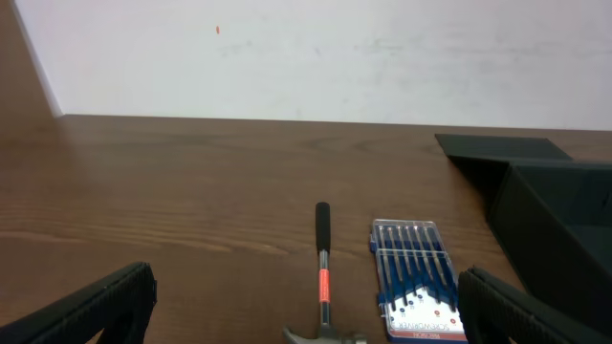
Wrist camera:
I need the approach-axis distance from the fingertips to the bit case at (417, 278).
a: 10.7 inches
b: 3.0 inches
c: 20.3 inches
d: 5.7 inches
d
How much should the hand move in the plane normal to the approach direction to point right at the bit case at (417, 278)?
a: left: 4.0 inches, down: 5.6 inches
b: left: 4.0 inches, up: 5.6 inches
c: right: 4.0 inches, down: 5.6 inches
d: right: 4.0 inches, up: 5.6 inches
c
